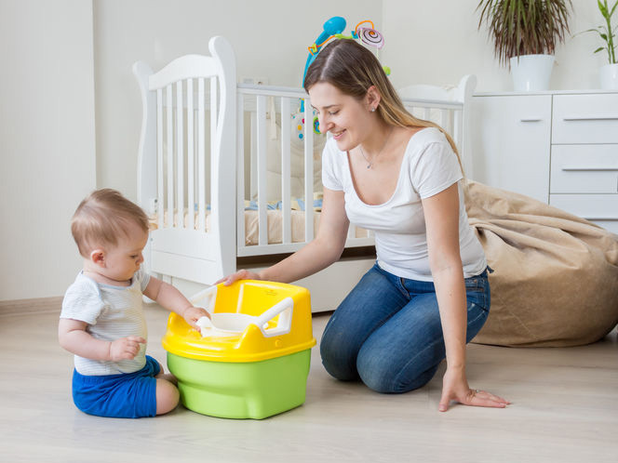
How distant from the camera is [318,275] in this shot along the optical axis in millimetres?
2234

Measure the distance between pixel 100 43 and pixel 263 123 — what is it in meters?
0.88

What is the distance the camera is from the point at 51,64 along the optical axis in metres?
2.36

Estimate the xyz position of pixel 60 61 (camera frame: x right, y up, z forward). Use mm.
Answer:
(-891, 608, 2374)

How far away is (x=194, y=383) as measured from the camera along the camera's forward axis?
1310 millimetres

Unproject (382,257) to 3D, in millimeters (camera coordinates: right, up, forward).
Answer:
(179, -62, 1633)

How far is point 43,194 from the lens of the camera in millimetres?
2377

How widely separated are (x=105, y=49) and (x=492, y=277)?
1674 millimetres

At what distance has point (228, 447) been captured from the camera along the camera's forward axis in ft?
3.81

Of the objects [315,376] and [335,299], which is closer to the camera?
[315,376]

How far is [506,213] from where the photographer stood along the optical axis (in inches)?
83.4

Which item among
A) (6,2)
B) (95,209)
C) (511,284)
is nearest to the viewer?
(95,209)

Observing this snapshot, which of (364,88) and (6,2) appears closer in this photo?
(364,88)

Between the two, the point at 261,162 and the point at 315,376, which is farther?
the point at 261,162

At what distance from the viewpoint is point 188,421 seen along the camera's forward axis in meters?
1.29

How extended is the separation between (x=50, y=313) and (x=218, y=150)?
92cm

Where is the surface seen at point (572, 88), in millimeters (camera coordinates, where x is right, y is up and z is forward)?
(1266, 686, 3255)

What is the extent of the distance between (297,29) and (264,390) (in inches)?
86.3

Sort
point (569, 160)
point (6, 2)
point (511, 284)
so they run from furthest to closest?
point (569, 160) → point (6, 2) → point (511, 284)

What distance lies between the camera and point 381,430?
1.26 metres

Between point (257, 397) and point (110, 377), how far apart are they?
295 mm

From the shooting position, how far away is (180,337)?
1303mm

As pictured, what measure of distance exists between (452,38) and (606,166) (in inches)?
39.8
